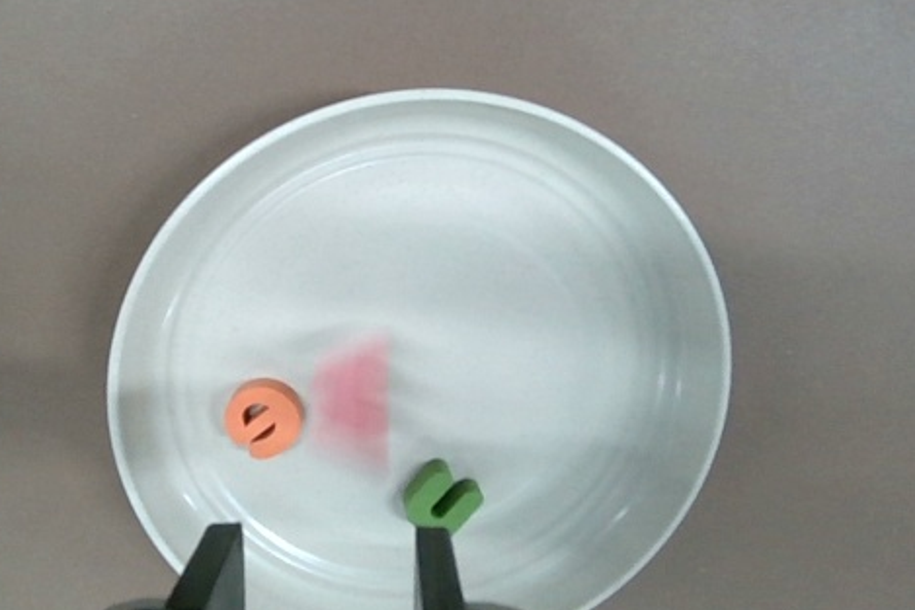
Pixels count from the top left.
The hand-frame displacement from the fingertips to the plate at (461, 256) is 3.8 centimetres right, 6.3 centimetres up and 9.0 centimetres forward.
